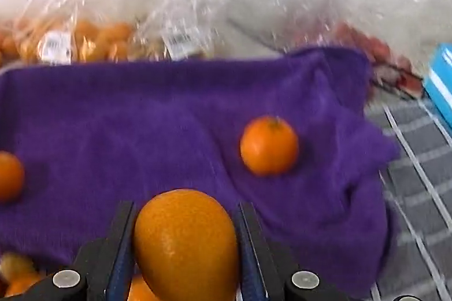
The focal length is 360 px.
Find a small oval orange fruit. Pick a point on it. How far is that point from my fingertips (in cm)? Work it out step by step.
Where the fingertips would meet: at (188, 220), depth ≈ 12.9 cm
Small oval orange fruit: at (267, 141), depth ≈ 24.5 cm
Forward = object depth - fingertip depth = 24.5 - 12.9 = 11.6 cm
Right of the fingertips ≈ 5.6 cm
Down from the fingertips ≈ -2.3 cm
Straight-line distance = √(forward² + right² + down²) = √(11.6² + 5.6² + (-2.3)²) = 13.1 cm
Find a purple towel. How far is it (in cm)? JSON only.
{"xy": [97, 136], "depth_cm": 30.7}
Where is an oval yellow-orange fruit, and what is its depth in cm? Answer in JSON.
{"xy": [186, 256], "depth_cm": 9.3}
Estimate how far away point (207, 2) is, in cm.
34.7
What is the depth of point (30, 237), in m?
0.190
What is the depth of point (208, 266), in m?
0.092
